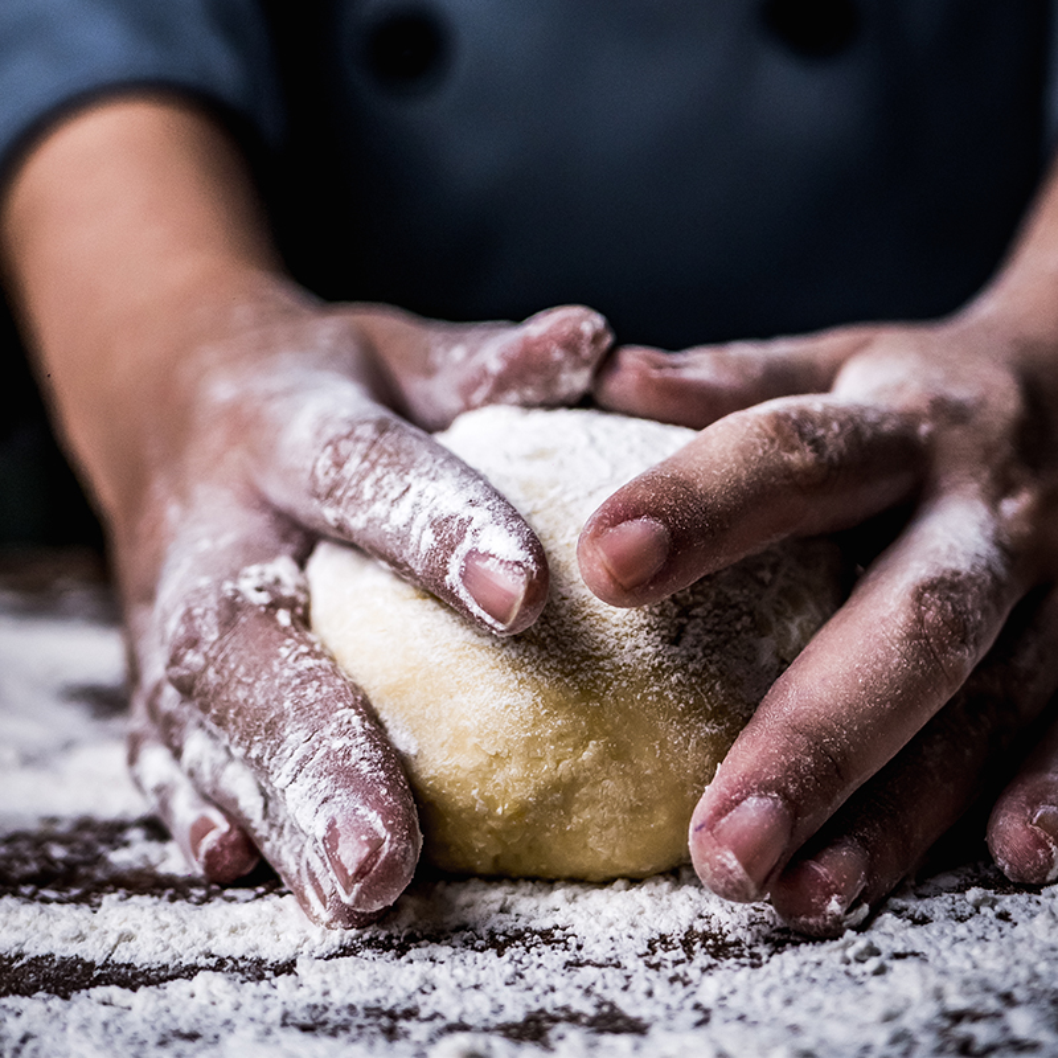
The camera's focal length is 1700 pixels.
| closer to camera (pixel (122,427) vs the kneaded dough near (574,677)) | The kneaded dough near (574,677). |
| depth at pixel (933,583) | 33 cm. |
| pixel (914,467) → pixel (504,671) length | 9 cm. |
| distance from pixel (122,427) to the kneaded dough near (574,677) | 17 cm. |
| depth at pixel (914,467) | 35 cm. |
